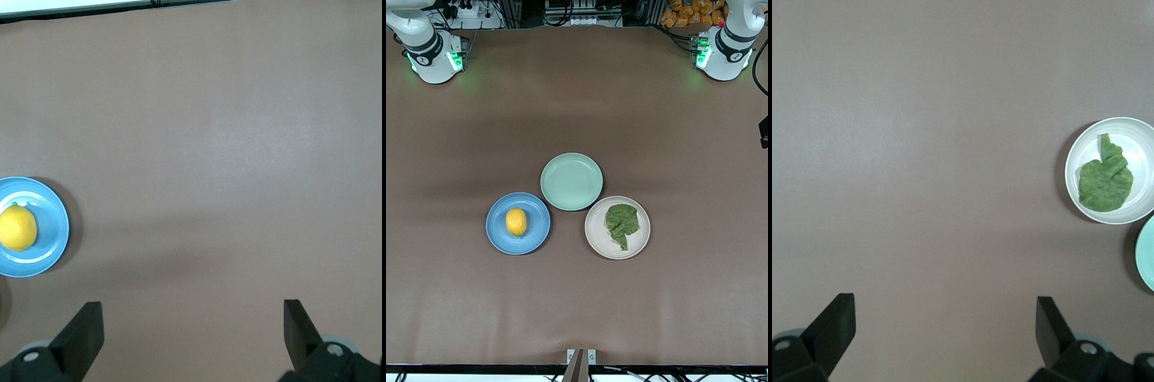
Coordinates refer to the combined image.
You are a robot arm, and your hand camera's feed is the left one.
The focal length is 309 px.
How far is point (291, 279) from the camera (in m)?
0.624
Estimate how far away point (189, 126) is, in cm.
61.0
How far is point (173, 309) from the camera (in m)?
0.627
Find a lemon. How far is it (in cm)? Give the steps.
Location: (16, 227)
Edges: (17, 205), (17, 251)
Apparent size = 251 - 205 = 46 px
Real size: about 8.5 cm
Depth = focal length * real size / apparent size = 309 * 8.5 / 46 = 57.1 cm
